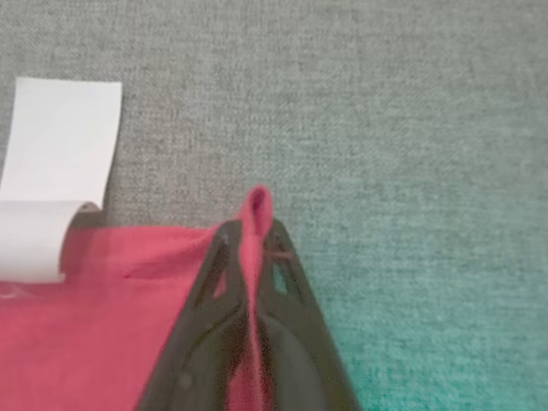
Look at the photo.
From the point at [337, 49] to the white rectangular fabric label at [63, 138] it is 0.072 m.
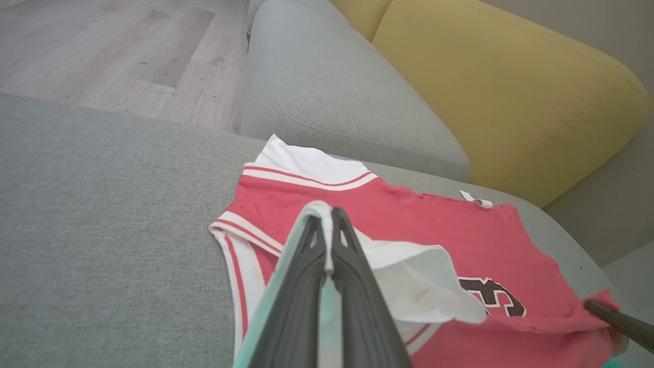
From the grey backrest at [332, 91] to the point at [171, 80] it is 0.796 m.
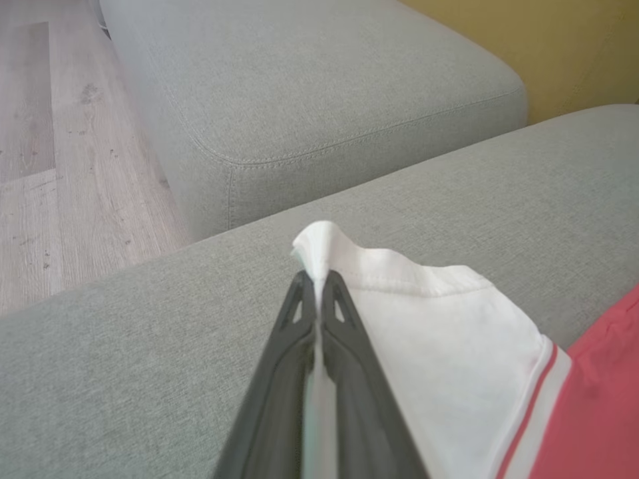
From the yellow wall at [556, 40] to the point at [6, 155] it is 1.280 m.
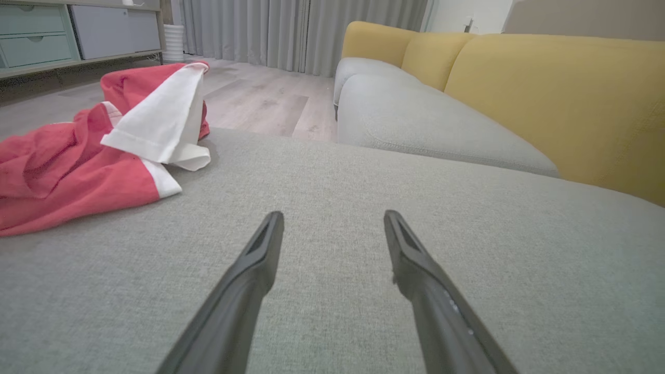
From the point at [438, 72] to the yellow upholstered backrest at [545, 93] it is 0.970 m.
